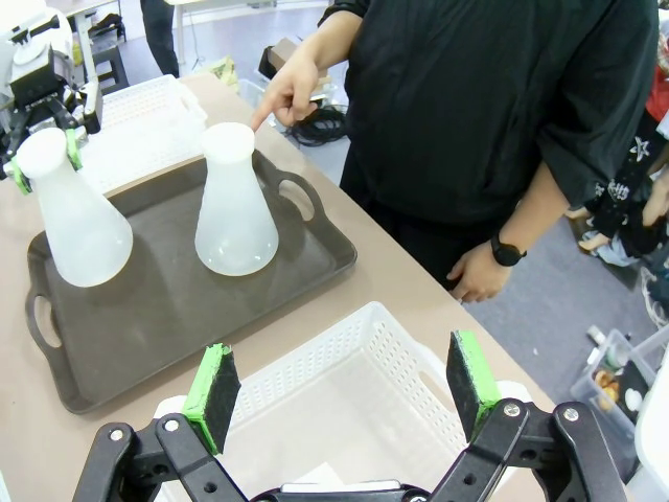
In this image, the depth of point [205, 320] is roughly 0.4 metres.
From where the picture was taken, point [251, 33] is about 3.3 metres away.
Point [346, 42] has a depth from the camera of 0.5 metres.
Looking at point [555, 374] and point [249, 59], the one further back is point [249, 59].
